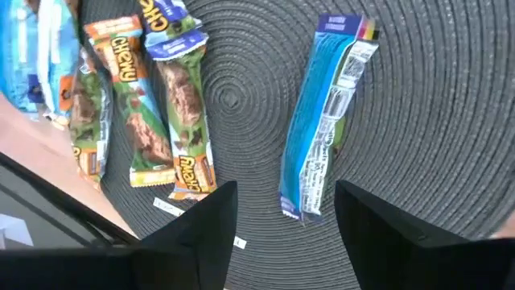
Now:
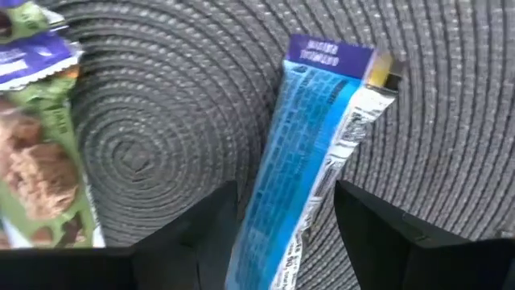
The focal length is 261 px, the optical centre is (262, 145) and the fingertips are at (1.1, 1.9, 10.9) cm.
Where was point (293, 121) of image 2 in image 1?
[314, 66]
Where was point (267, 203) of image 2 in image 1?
[301, 119]
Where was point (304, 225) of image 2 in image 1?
[325, 139]
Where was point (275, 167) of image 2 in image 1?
[304, 95]
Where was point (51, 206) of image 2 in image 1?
[189, 119]
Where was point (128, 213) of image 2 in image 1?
[224, 136]
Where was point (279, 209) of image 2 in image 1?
[306, 123]
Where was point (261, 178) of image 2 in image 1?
[298, 103]
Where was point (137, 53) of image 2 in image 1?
[234, 37]
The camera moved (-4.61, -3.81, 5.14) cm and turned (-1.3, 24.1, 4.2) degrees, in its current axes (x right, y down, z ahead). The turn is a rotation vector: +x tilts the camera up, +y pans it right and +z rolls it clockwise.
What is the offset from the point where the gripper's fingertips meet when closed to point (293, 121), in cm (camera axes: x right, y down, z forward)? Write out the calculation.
Match in image 1: (314, 66)
Lens distortion: small
Corrected for the turn = (314, 66) rotated by (1.3, -24.1, -4.2) degrees = (196, 59)
Parallax in x = 196 − 293 = -97 px
Pixels from centre = 196 − 262 = -66 px
Depth = (focal length × move right − pixels from centre × move ahead) ÷ parallax = (261 × (-4.61) − (-66) × 5.14) ÷ (-97) = (-1203.21 − (-339.24)) ÷ (-97) = -863.97 ÷ (-97) = 8.9 cm
Right of the camera = (x − centre x) × depth ÷ focal length = (293 − 262) × 8.9 ÷ 261 = 1.1 cm
Down from the camera = (y − centre y) × depth ÷ focal length = (121 − 145) × 8.9 ÷ 261 = -0.8 cm
Offset = (right, down, depth) − fingertips = (1.1, -0.8, 8.9) − (1.1, 1.9, 10.9) = (0.0, -2.7, -2.0) cm
Between the fingers? no
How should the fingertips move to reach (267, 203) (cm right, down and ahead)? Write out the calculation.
Match in image 1: (301, 119)
Lens distortion: small
Corrected for the turn = (301, 119) rotated by (1.3, -24.1, -4.2) degrees = (187, 113)
Parallax in y = 113 − 203 = -90 px
Pixels from centre = 113 − 145 = -32 px
Depth = (focal length × move down − pixels from centre × move ahead) ÷ parallax = (261 × (-3.81) − (-32) × 5.14) ÷ (-90) = (-994.41 − (-164.48)) ÷ (-90) = -829.93 ÷ (-90) = 9.2 cm
Right of the camera = (x − centre x) × depth ÷ focal length = (267 − 262) × 9.2 ÷ 261 = 0.2 cm
Down from the camera = (y − centre y) × depth ÷ focal length = (203 − 145) × 9.2 ÷ 261 = 2.0 cm
Offset = (right, down, depth) − fingertips = (0.2, 2.0, 9.2) − (1.1, 1.9, 10.9) = (-0.9, 0.1, -1.7) cm
Between the fingers? yes
